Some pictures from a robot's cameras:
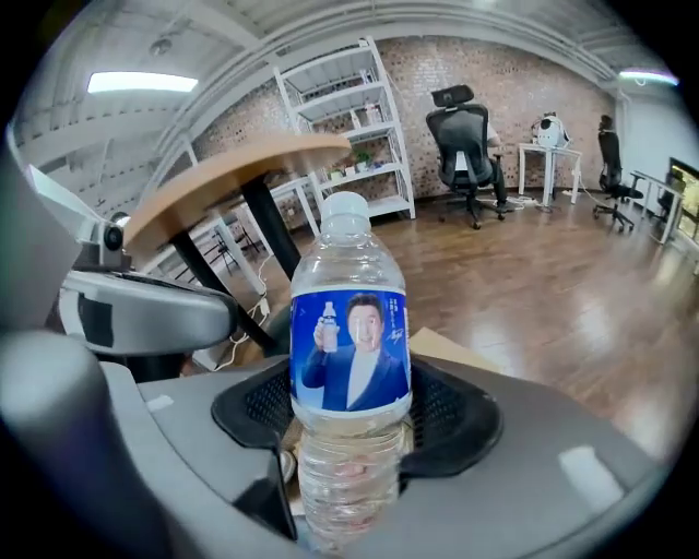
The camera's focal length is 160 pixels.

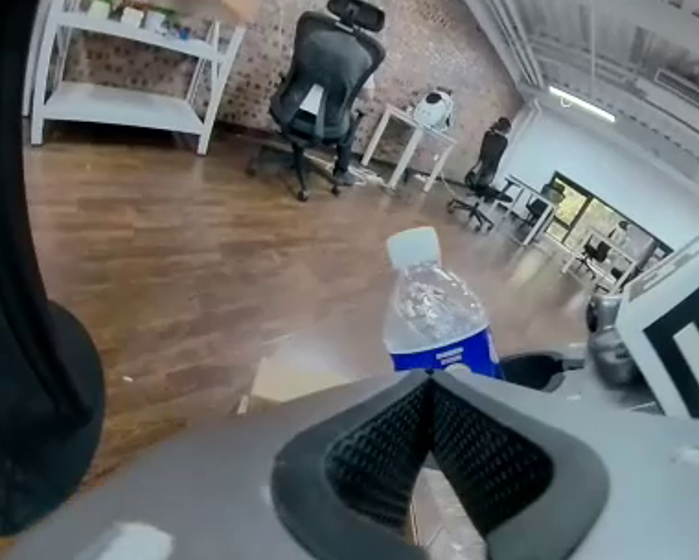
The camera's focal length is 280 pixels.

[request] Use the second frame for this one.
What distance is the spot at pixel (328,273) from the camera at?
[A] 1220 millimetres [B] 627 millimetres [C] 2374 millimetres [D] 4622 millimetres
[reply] A
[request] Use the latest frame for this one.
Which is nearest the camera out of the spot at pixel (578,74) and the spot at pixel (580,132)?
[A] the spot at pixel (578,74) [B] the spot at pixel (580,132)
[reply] A
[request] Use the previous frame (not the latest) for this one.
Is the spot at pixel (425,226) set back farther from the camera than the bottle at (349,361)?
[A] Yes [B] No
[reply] A
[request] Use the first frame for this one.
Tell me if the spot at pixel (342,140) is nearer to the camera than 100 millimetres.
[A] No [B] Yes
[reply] A
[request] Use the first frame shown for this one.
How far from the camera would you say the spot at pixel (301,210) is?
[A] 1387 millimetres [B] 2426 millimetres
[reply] B
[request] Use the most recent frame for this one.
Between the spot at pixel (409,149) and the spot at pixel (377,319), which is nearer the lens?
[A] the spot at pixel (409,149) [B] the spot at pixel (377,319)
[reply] B
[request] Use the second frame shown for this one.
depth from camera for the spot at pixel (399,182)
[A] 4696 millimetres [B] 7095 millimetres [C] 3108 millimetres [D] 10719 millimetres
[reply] C
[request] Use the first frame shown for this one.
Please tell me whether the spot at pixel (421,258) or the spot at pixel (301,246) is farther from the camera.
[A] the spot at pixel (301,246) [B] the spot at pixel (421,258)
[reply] A
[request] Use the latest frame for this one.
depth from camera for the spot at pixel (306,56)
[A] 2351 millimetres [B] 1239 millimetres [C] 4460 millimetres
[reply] B
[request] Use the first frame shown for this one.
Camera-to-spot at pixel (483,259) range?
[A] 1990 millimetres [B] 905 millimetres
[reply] B
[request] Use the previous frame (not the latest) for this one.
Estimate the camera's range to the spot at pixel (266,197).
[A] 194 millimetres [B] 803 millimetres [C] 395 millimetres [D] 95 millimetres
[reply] C
